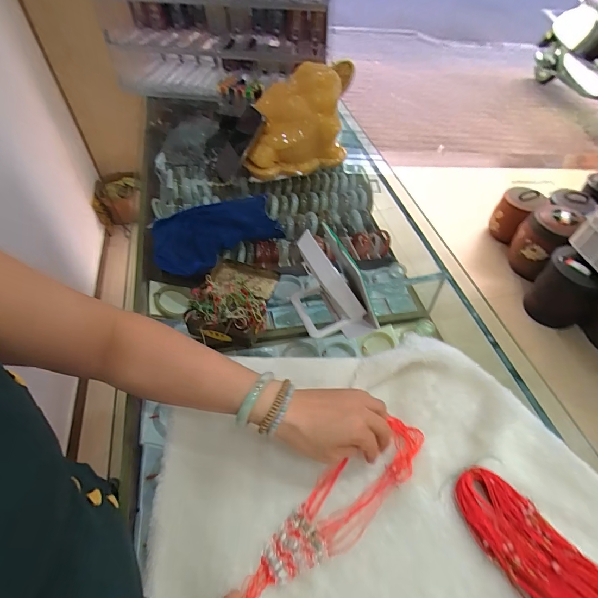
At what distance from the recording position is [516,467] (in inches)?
16.66

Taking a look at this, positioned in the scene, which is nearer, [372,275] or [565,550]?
[565,550]

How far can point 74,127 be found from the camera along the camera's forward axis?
1747 mm

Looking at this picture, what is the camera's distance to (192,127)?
104.3 centimetres

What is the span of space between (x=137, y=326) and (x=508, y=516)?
44.0 cm

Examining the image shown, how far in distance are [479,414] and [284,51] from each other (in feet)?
3.79

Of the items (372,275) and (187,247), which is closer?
(187,247)

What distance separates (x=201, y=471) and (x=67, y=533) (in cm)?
18.2

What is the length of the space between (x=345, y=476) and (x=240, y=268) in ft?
1.22

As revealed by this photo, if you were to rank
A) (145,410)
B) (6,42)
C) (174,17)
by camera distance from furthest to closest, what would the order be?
(6,42)
(174,17)
(145,410)

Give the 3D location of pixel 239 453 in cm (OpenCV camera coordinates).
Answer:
(-7.4, 19.1, 44.2)

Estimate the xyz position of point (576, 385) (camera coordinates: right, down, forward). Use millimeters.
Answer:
(1155, 363, 1475)

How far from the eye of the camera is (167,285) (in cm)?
69.5

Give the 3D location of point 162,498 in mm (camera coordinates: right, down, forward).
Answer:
(-156, 227, 408)

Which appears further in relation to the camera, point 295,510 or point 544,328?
point 544,328

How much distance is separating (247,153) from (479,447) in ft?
2.34

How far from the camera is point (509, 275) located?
6.203ft

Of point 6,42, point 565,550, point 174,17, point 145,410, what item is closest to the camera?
point 565,550

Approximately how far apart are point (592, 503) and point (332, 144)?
765 millimetres

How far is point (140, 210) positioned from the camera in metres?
1.99

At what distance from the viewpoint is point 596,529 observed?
0.38m

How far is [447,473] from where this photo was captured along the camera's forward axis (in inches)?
16.21

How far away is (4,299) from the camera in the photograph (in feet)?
0.91
